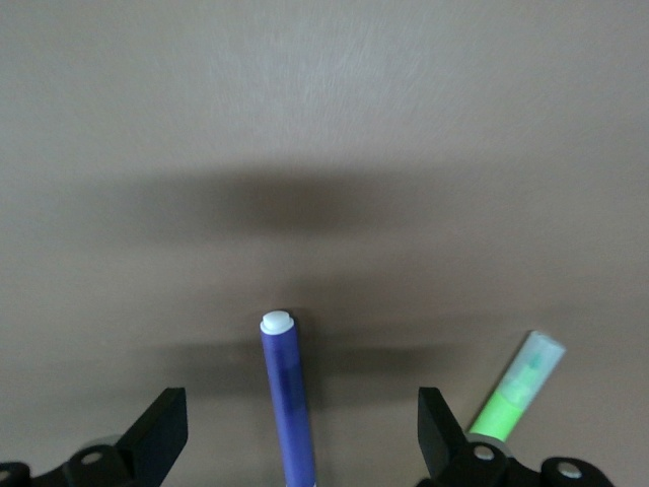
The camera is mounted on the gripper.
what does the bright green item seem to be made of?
plastic, it looks like

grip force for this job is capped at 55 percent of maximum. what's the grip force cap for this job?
55 percent of maximum

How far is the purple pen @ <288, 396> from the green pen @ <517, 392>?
11 centimeters

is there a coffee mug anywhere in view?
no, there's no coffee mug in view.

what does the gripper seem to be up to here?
it looks like it's getting ready to pick up a pen or marker from the surface.

